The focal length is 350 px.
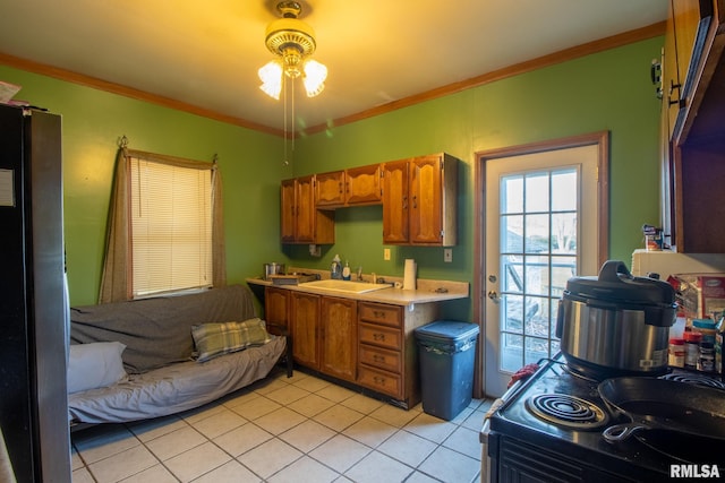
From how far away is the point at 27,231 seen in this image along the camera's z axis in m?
0.94

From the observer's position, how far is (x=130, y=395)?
2.38 m

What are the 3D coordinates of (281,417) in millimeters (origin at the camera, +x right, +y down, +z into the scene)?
(-626, 1366, 2674)

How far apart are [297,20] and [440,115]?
1.62 metres

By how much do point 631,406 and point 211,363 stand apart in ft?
9.33

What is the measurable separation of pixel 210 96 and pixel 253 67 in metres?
0.83

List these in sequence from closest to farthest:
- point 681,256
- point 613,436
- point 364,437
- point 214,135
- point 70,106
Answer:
point 613,436 < point 681,256 < point 364,437 < point 70,106 < point 214,135

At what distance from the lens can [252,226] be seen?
4121 mm

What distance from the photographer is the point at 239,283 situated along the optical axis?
13.1 feet

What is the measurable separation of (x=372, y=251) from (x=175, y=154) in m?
2.24

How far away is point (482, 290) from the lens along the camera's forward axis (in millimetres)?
2990

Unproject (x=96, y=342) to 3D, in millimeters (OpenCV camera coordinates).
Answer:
(-2091, 794, 2723)

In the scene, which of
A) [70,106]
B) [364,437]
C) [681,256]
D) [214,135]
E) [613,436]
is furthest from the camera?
[214,135]

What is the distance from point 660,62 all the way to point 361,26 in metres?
1.77

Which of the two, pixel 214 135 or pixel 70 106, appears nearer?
pixel 70 106

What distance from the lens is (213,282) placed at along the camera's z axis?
373cm

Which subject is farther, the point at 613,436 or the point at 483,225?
the point at 483,225

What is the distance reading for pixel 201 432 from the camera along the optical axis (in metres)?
2.48

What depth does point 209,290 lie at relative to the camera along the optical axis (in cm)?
361

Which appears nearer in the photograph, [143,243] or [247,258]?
[143,243]

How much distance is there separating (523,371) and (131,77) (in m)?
3.59

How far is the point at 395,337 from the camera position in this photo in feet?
9.18

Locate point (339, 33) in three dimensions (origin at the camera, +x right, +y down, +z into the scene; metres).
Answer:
(-0.16, -1.40, 2.32)
